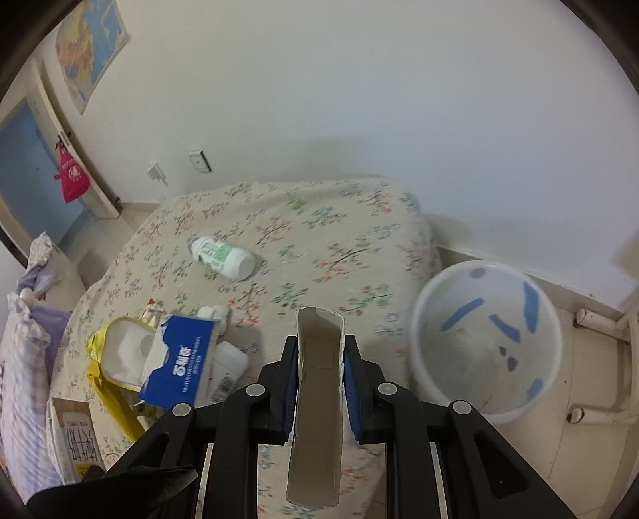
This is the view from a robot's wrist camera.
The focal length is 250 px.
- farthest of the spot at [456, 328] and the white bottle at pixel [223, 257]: the spot at [456, 328]
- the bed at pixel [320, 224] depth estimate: 31.8 cm
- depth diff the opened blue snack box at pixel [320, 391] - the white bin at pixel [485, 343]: -21.9 cm
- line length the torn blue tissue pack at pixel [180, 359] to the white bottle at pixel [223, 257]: 14.7 cm
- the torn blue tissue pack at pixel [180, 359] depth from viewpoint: 17.4 cm
